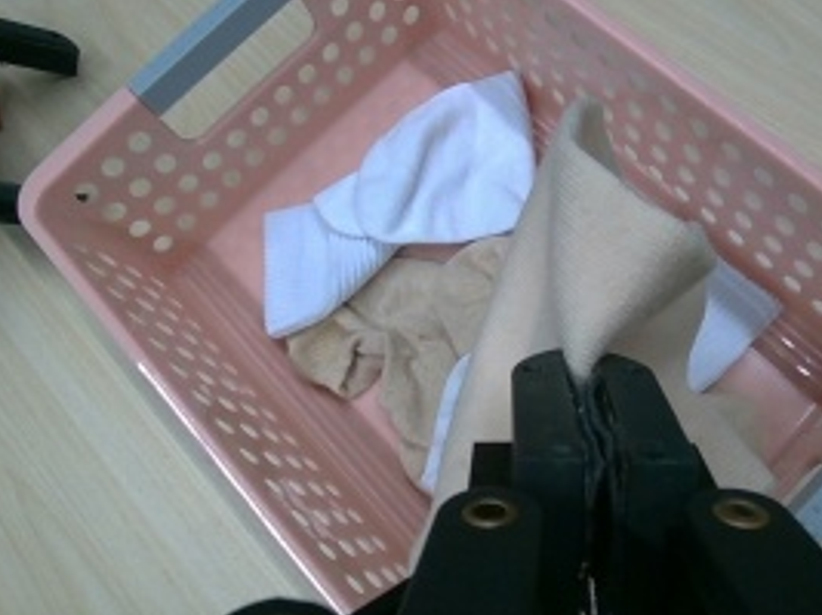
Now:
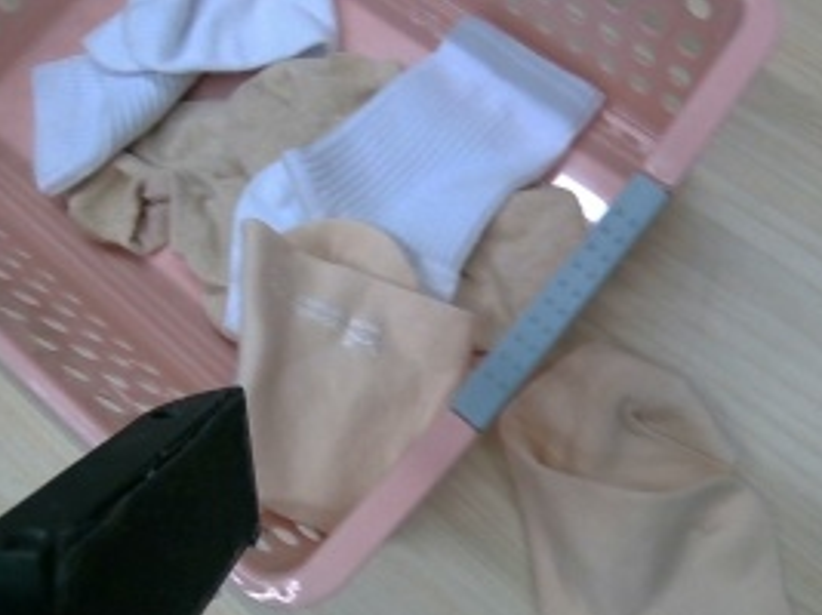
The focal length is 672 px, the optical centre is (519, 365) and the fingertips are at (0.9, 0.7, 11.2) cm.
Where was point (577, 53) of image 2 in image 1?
[765, 267]
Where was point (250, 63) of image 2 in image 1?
[460, 237]
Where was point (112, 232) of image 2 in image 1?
[325, 376]
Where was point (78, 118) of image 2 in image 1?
[304, 268]
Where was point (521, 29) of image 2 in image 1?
[715, 235]
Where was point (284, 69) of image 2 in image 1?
[490, 246]
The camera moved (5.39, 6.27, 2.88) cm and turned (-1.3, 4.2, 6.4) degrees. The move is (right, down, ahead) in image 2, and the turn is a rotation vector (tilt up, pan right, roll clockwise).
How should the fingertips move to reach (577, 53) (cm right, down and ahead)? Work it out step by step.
Same point in image 1: (765, 267)
Lens distortion: small
Without the rotation = (765, 267) rotated by (1.3, -4.2, -6.4) degrees = (699, 230)
Disparity in y = 230 - 53 = 177 px
Pixels from centre = 230 - 365 = -135 px
Depth = (focal length * move down - pixels from centre * move ahead) / disparity = (672 * 6.27 - (-135) * 2.88) / 177 = (4213.44 - (-388.8)) / 177 = 4602.24 / 177 = 26.0 cm
Right of the camera = (x - centre x) * depth / focal length = (577 - 519) * 26.0 / 672 = 2.2 cm
Down from the camera = (y - centre y) * depth / focal length = (53 - 365) * 26.0 / 672 = -12.1 cm
From the fingertips = (right, down, depth) - fingertips = (2.2, -12.1, 26.0) - (0.9, 0.7, 11.2) = (1.3, -12.8, 14.8) cm
Would the fingertips close on that exact spot? no
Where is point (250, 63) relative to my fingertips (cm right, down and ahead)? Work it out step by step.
Same point in image 1: (460, 237)
Lens distortion: small
Without the rotation = (460, 237) rotated by (1.3, -4.2, -6.4) degrees = (395, 230)
Disparity in y = 230 - 63 = 167 px
Pixels from centre = 230 - 365 = -135 px
Depth = (focal length * move down - pixels from centre * move ahead) / disparity = (672 * 6.27 - (-135) * 2.88) / 167 = (4213.44 - (-388.8)) / 167 = 4602.24 / 167 = 27.6 cm
Right of the camera ~ -11.1 cm
Down from the camera ~ -12.5 cm
From the fingertips = (right, down, depth) - fingertips = (-11.1, -12.5, 27.6) - (0.9, 0.7, 11.2) = (-12.0, -13.2, 16.4) cm
Would the fingertips close on that exact spot? no
